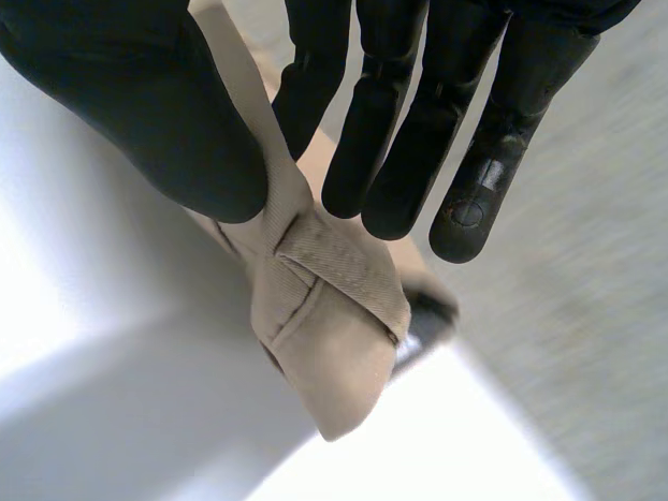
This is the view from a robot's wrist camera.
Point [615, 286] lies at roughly 21.5 in from the camera.
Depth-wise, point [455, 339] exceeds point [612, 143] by 4.3 in.
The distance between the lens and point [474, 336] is 24.8 in.
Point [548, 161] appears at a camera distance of 21.9 in.
